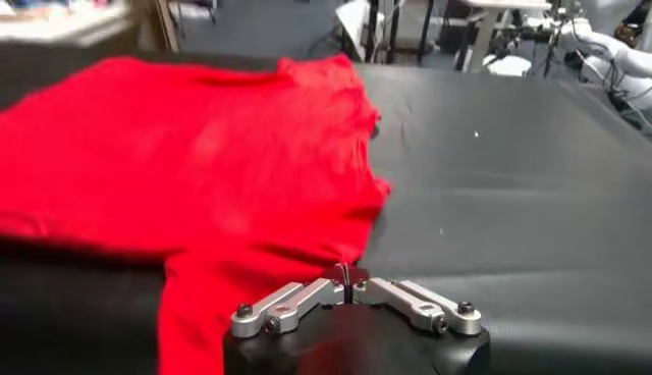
In the actual world, the point at (x=333, y=179) is how far from the point at (x=413, y=229) (centimetres)?
about 10.0 cm

In the actual world, the point at (x=94, y=271) is how far from the point at (x=26, y=252) (centimetres)?
about 6.9 cm

In the actual world, the point at (x=503, y=213) is how far from the point at (x=255, y=223) (centimetres)?
about 25.9 cm

